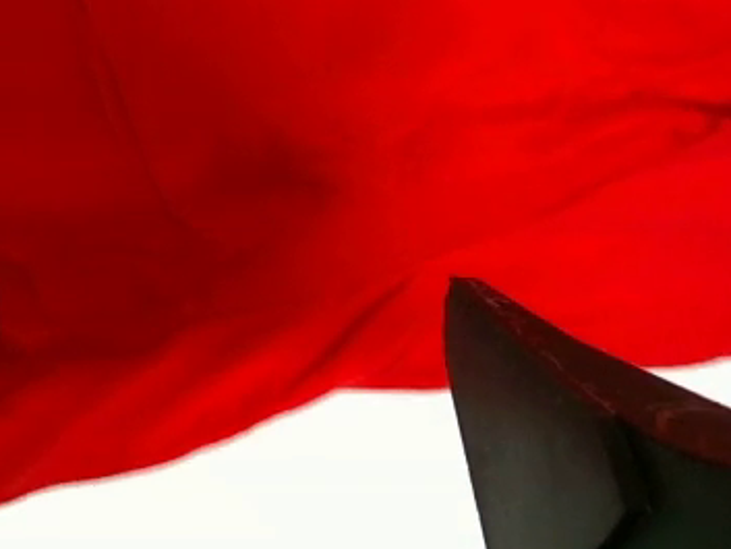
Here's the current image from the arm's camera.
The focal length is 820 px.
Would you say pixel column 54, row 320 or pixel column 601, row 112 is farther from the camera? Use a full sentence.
Between pixel column 54, row 320 and pixel column 601, row 112, the one lying at greater depth is pixel column 601, row 112.

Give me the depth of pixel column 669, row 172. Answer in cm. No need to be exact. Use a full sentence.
In this image, the depth of pixel column 669, row 172 is roughly 24 centimeters.

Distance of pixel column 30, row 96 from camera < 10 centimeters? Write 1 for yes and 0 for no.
0

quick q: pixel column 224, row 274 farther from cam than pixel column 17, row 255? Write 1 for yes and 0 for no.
1

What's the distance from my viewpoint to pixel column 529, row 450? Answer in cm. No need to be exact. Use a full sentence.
The image puts pixel column 529, row 450 at a depth of 11 centimeters.

